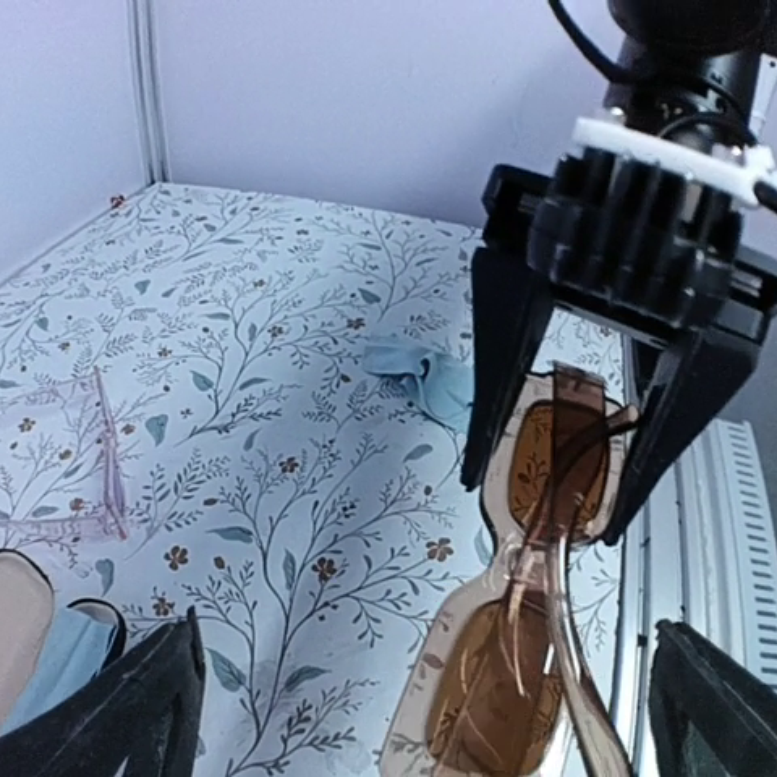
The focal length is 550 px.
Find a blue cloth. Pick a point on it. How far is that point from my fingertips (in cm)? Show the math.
Where the fingertips would meet: at (424, 659), depth ≈ 9.4 cm
Blue cloth: at (436, 381), depth ≈ 45.6 cm
Forward = object depth - fingertip depth = 45.6 - 9.4 = 36.2 cm
Right of the fingertips ≈ 1.1 cm
Down from the fingertips ≈ -5.1 cm
Straight-line distance = sqrt(forward^2 + right^2 + down^2) = sqrt(36.2^2 + 1.1^2 + (-5.1)^2) = 36.6 cm
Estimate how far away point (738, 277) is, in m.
0.143
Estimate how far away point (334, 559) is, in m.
0.328
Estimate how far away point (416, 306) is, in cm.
54.8
